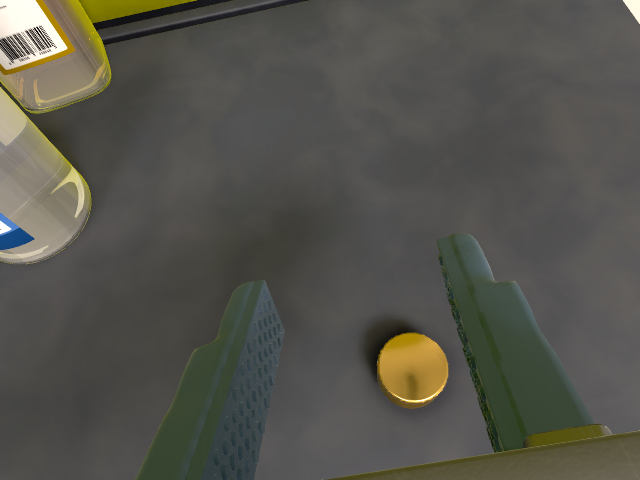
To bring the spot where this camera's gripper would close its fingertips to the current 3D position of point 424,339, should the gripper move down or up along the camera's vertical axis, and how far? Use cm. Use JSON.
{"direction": "down", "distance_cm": 3.1}

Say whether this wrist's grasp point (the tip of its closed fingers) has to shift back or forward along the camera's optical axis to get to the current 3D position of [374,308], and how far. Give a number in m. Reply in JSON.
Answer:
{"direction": "forward", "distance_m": 0.107}

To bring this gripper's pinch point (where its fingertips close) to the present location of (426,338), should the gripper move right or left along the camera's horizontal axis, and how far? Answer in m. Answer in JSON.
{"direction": "right", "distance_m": 0.037}

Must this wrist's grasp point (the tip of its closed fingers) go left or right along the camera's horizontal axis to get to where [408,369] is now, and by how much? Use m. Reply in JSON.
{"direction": "right", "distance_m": 0.028}

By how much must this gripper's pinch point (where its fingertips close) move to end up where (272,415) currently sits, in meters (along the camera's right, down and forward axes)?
(-0.033, 0.069, 0.088)

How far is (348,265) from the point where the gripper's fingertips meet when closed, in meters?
0.119

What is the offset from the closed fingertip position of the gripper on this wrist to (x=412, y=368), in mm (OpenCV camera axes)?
(30, 43, 73)

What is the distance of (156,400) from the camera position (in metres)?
0.249

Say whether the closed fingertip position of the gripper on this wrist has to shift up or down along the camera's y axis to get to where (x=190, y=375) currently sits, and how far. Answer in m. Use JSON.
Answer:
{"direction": "down", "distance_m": 0.017}

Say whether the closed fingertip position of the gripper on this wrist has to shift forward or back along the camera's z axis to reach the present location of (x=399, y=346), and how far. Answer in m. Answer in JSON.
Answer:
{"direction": "forward", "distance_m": 0.078}

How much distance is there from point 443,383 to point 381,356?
2.9cm

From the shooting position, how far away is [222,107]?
1.072ft

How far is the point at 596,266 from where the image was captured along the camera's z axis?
0.261 metres

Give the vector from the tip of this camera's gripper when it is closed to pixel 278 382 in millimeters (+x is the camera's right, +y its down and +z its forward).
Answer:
(-31, 55, 95)

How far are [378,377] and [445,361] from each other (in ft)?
0.101

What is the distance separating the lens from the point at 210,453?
9.6cm

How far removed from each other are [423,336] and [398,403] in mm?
32

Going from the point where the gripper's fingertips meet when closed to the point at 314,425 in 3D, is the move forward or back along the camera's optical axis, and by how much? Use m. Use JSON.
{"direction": "forward", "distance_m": 0.085}

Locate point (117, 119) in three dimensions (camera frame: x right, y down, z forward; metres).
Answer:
(-0.130, -0.078, 0.330)

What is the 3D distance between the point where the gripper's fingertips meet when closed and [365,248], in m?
0.123
